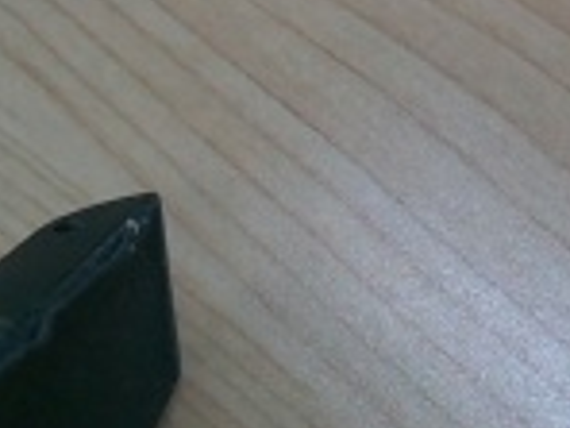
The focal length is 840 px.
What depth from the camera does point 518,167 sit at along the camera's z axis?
0.353 feet

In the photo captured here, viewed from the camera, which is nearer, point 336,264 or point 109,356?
point 109,356

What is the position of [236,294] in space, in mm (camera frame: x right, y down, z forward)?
(-5, 10, 108)

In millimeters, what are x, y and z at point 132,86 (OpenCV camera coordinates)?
(-21, -18, 125)

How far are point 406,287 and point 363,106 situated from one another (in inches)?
1.08

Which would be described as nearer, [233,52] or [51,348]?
[51,348]

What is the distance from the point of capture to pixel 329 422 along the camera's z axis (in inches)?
3.88

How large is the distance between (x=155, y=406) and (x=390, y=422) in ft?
0.084

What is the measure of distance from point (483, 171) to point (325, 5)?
36 mm

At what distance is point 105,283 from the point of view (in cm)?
7.5

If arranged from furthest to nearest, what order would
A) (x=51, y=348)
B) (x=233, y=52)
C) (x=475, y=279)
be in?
1. (x=233, y=52)
2. (x=475, y=279)
3. (x=51, y=348)

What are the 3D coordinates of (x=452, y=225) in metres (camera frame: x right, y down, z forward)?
(0.022, 0.002, 0.106)

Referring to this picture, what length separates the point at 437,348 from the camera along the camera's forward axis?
99mm

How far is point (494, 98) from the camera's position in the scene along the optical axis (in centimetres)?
11.3

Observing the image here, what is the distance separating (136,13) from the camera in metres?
0.131

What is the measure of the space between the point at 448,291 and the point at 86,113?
0.057 metres

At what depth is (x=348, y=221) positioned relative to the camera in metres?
0.109

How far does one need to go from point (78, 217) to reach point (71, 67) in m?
0.049

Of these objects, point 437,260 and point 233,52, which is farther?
point 233,52

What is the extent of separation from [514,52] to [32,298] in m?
0.075

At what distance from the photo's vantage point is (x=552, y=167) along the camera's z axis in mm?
106

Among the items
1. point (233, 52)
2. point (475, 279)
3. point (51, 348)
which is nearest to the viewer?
point (51, 348)

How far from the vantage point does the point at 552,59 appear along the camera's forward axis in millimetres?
114
